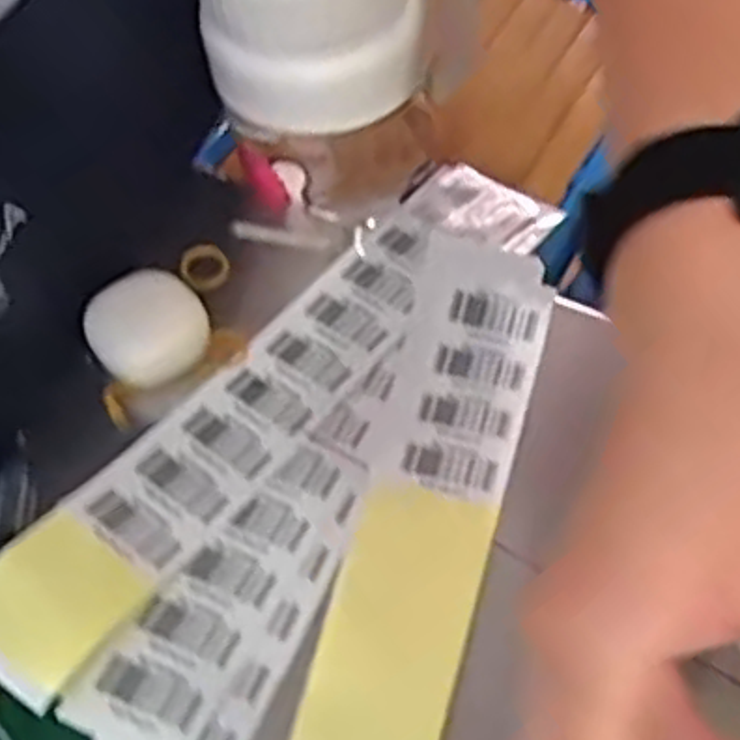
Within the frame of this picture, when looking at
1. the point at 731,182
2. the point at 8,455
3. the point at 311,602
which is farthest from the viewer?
the point at 8,455

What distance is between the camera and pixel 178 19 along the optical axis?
500mm

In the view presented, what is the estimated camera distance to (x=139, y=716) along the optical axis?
37.8 centimetres

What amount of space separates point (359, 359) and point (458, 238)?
0.08m

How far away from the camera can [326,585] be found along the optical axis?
1.318 ft

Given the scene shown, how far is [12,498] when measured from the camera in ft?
1.40

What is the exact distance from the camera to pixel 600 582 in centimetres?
22.6

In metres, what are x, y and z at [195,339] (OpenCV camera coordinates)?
(-0.072, -0.012, 0.462)

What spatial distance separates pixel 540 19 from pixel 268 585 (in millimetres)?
428

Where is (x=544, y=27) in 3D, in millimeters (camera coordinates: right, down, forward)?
(111, -211, 668)

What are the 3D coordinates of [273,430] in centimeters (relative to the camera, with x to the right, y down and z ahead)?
(-3.8, 2.6, 44.1)

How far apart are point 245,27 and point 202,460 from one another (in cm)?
17.2

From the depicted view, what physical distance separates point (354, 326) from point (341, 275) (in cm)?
2.9

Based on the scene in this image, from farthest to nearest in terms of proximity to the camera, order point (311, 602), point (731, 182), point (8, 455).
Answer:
point (8, 455) > point (311, 602) > point (731, 182)

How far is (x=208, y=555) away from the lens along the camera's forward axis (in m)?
0.41

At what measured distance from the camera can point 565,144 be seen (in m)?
0.60

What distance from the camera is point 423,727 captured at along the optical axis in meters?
0.37

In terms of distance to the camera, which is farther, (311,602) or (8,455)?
(8,455)

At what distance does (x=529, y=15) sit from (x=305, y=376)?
340 mm

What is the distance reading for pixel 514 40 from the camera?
666 mm

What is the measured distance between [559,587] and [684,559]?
0.03m

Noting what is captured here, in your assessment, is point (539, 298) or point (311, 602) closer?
point (311, 602)
